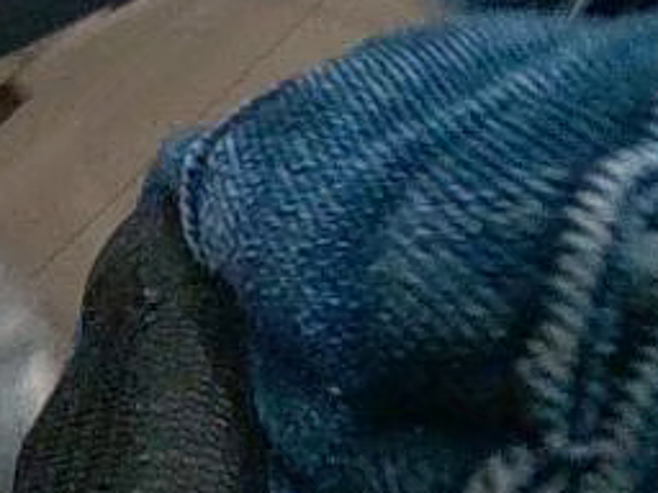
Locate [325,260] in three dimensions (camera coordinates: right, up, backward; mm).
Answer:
(0, -1, -61)

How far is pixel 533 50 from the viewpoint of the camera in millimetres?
66

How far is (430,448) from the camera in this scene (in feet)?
0.199

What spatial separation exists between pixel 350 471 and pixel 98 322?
0.021 m

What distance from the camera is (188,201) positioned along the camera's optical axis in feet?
0.228

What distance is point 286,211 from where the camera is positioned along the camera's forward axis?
6.3cm

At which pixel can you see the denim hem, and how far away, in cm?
(569, 319), 5.7 cm

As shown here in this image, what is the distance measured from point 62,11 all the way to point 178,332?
179mm

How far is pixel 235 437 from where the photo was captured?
6.2 centimetres

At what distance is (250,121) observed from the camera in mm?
68

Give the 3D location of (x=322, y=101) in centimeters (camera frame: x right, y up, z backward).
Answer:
(-0.1, 0.9, -6.7)

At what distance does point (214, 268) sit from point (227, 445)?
0.011 m

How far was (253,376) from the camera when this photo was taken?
6.5 cm

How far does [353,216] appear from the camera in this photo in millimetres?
61
